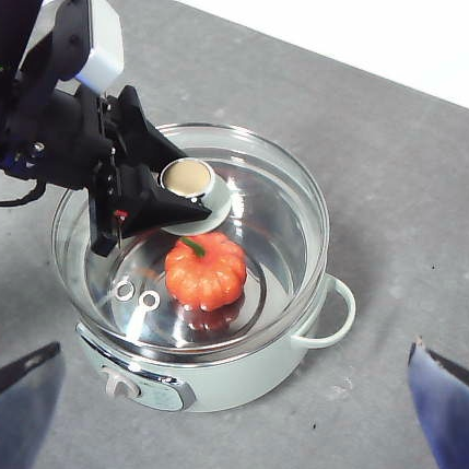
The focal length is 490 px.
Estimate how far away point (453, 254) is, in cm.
59.1
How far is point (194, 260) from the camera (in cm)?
46.3
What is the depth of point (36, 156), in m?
0.32
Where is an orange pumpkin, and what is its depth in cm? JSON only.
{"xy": [204, 270], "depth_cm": 45.8}
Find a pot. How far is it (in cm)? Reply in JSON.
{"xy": [209, 377], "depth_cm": 39.4}
